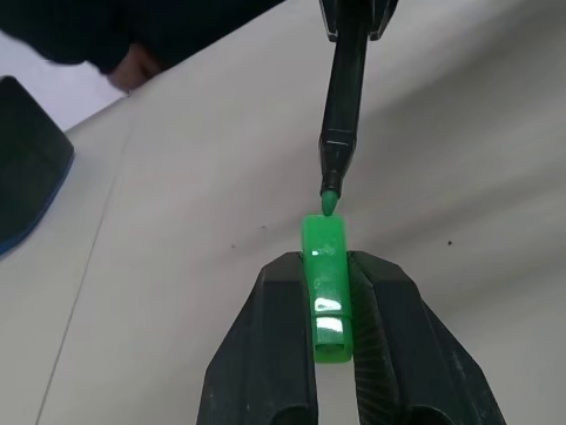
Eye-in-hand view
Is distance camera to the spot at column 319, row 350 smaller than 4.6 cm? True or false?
false

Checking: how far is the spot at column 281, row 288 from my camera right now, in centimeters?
7.9

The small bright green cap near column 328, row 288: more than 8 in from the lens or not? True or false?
false

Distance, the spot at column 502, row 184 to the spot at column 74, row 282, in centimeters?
26.9

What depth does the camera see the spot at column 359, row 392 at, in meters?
0.079

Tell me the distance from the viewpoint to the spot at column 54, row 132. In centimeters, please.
51.5

